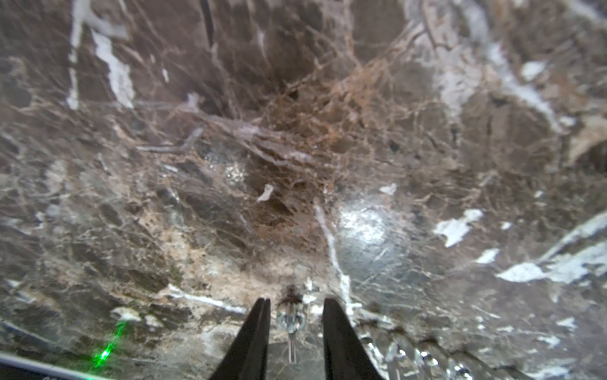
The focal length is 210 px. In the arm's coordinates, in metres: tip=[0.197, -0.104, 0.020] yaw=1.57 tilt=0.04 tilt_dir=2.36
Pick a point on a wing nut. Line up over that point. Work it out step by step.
Wing nut: pixel (291, 320)
Going straight down, the gripper lands at: (296, 285)
Error right in the image ~ -0.003 m
Error up in the image ~ -0.026 m
Image right, in the arm's axes = (cos(yaw), sin(yaw)) = (cos(1.57), sin(1.57)) = (0.001, 1.000)
Image up, in the arm's axes = (-sin(yaw), cos(yaw)) = (-1.000, 0.001)
Move = error right * image right + error up * image up = -0.003 * (0.001, 1.000) + (-0.026) * (-1.000, 0.001) = (0.026, -0.003) m
Goal = tip + move = (0.197, -0.104) + (0.026, -0.003) = (0.223, -0.107) m
Length of the move = sqrt(0.026**2 + (-0.003)**2) = 0.026 m
Already lined up (within 0.02 m)? 0.026 >= 0.02, so no
